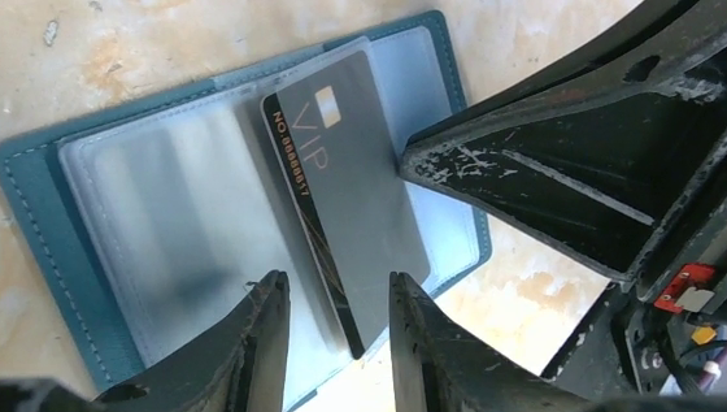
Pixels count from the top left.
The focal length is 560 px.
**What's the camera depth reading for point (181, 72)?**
15.1 cm

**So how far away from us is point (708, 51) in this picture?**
12.8 cm

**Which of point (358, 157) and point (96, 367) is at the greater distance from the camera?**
point (358, 157)

